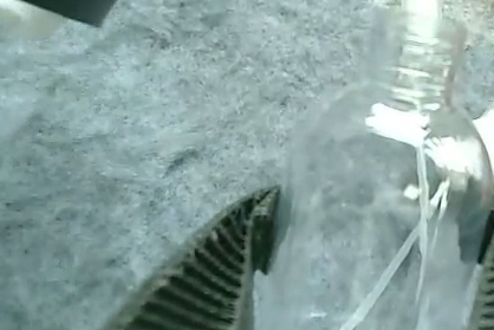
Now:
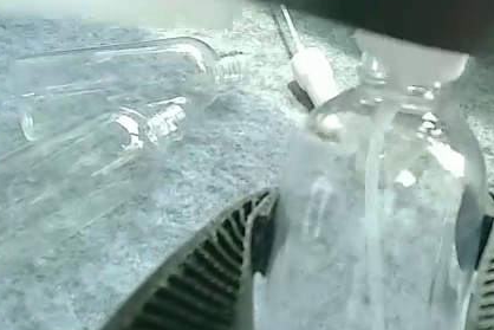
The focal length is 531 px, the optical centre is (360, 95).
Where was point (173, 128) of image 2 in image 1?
out of view
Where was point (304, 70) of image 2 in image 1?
out of view
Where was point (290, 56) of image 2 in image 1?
out of view
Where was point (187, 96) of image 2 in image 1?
out of view
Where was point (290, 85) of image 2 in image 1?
out of view
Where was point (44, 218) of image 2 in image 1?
out of view
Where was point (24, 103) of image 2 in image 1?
out of view
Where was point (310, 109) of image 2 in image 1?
out of view
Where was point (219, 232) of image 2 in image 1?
on the gripper
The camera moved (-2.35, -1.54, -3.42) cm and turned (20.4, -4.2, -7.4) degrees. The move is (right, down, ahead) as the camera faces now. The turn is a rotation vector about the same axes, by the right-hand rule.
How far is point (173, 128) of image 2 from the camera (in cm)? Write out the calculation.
Match in image 1: out of view, so can't triangulate
Depth by eye ≈ 27.6 cm
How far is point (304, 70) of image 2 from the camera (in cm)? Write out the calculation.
Match in image 1: out of view, so can't triangulate
Depth by eye ≈ 32.2 cm
